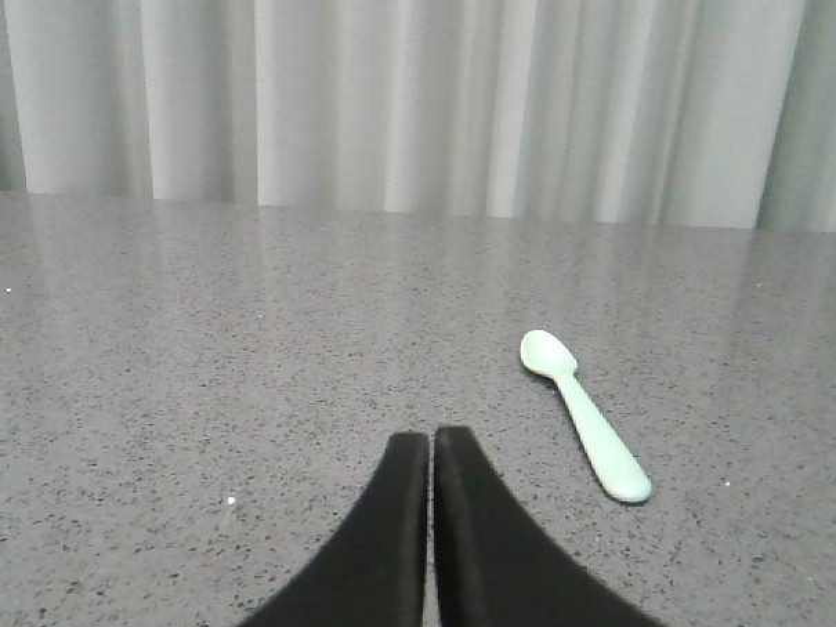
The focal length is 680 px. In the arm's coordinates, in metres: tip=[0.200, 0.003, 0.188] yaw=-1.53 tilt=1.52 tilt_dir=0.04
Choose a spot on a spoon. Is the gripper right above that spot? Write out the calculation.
Spoon: pixel (586, 432)
Going straight down, the gripper lands: below the image
Offset right in the image ≈ 0.091 m
Offset up in the image ≈ 0.184 m
Image right, in the arm's axes = (cos(yaw), sin(yaw)) = (cos(-1.53), sin(-1.53)) = (0.041, -0.999)
Image up, in the arm's axes = (-sin(yaw), cos(yaw)) = (0.999, 0.041)
Move = offset right * image right + offset up * image up = 0.091 * (0.041, -0.999) + 0.184 * (0.999, 0.041) = (0.188, -0.083) m
New position = tip + move = (0.200, 0.003) + (0.188, -0.083) = (0.388, -0.080) m
Distance to move = sqrt(0.188^2 + (-0.083)^2) = 0.206 m
Lined up (within 0.02 m)? 0.206 >= 0.02, so no
